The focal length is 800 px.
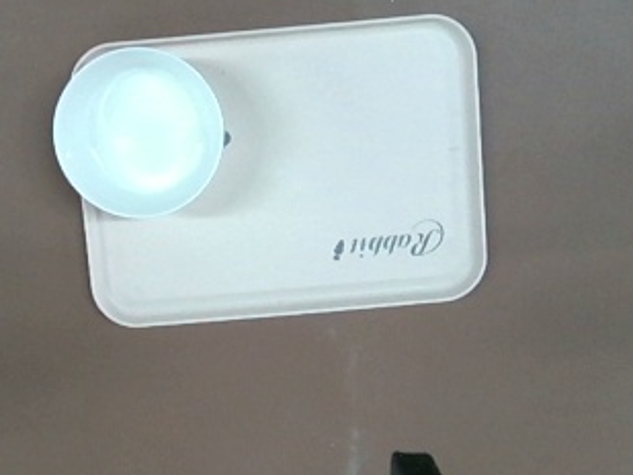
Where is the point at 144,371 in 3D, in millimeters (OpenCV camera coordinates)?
(-137, 106, 627)

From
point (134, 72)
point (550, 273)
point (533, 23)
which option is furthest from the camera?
point (550, 273)

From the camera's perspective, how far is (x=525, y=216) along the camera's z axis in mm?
640

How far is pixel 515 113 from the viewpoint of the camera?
2.044 ft

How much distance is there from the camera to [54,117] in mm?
527

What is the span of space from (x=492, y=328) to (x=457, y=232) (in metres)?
0.083

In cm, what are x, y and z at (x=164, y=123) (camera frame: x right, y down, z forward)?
(-11.2, -8.4, 57.3)

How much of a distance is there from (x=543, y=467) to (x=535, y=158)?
24.9cm

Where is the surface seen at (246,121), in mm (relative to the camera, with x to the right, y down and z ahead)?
(-53, -88, 598)

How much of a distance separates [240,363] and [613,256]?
0.991ft

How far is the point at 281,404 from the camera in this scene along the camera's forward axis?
0.645 metres

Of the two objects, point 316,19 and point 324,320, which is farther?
point 324,320

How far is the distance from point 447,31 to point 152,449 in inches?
15.70

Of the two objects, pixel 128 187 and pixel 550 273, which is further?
pixel 550 273

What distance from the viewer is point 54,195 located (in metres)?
0.591

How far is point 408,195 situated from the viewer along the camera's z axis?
0.623 meters

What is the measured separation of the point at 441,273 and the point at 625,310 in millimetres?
150

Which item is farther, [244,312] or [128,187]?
[244,312]

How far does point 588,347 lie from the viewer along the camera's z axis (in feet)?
2.185

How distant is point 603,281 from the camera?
0.657m

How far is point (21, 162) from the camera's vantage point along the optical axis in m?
0.583

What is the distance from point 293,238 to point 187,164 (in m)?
0.102

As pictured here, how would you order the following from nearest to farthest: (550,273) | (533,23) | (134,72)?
1. (134,72)
2. (533,23)
3. (550,273)
